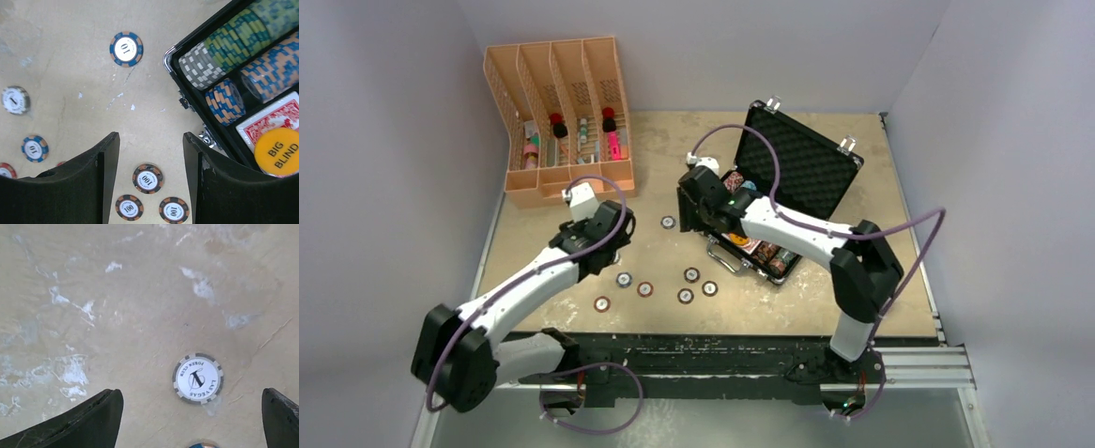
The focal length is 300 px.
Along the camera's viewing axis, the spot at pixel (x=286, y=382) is 23 centimetres out.
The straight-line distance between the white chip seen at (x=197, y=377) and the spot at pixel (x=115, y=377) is 6 centimetres.
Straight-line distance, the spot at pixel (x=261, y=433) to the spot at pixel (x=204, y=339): 9 centimetres.
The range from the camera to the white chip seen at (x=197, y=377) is 23 centimetres.
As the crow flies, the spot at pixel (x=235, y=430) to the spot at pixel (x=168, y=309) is 11 centimetres.
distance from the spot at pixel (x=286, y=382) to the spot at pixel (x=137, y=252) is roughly 16 centimetres
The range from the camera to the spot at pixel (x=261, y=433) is 23 centimetres.
